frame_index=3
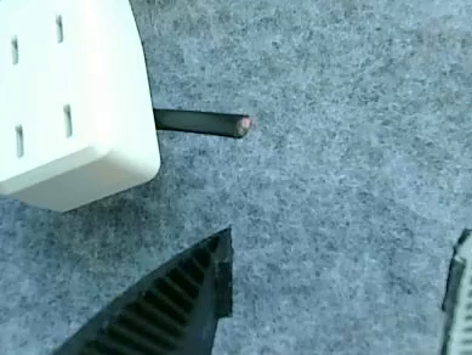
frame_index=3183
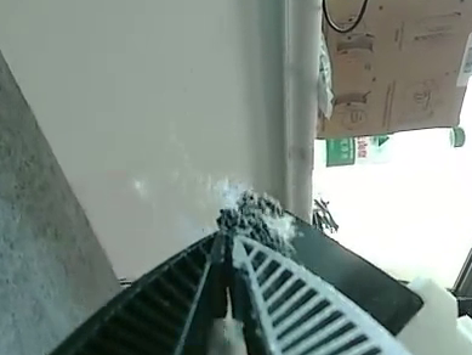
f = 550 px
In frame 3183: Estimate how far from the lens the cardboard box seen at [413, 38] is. 0.465 m
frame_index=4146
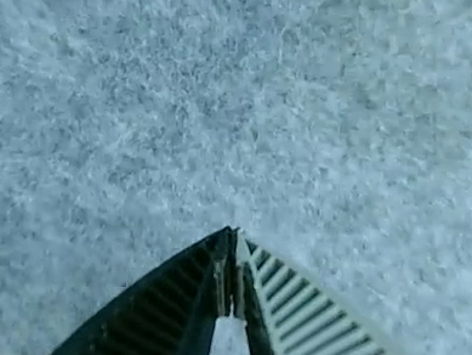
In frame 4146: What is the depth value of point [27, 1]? 0.134 m
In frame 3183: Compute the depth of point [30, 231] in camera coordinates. 0.485 m
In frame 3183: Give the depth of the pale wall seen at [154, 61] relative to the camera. 0.482 m
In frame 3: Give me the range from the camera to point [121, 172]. 0.104 m
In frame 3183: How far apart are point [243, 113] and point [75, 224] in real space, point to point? 0.232 m
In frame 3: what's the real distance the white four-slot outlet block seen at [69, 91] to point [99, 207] 0.037 m
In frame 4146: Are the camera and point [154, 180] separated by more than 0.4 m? nope
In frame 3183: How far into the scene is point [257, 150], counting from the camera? 0.564 m
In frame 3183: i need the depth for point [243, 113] 0.525 m
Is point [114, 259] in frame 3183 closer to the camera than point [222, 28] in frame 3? nope
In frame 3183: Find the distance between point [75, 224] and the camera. 0.613 m
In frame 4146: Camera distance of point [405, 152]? 0.139 m
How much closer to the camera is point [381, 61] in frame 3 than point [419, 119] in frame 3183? 0.407 m
